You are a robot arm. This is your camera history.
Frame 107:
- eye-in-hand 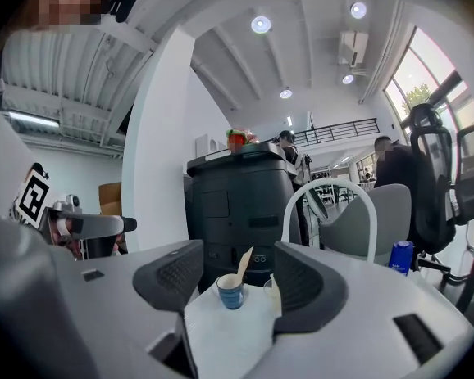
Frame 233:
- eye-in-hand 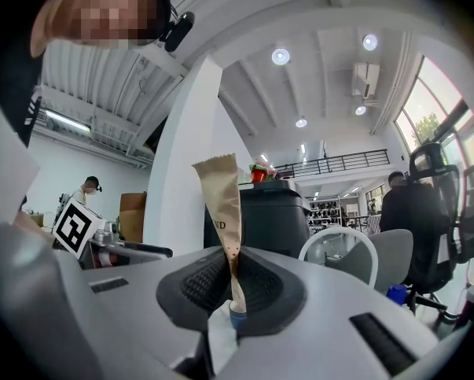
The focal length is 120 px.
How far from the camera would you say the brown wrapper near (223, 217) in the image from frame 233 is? ~0.08 m
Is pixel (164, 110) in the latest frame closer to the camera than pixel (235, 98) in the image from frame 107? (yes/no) yes
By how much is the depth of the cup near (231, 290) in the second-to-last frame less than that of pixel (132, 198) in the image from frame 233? 0.83 m
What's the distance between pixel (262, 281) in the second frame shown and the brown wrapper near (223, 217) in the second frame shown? ~0.06 m
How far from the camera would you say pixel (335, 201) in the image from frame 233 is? ~4.68 m
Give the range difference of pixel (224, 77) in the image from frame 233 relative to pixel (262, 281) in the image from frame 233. ~3.40 m
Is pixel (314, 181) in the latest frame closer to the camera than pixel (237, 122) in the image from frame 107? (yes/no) yes
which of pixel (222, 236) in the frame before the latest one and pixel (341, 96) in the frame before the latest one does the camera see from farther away pixel (341, 96) in the frame before the latest one
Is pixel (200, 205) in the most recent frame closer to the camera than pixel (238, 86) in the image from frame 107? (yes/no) yes
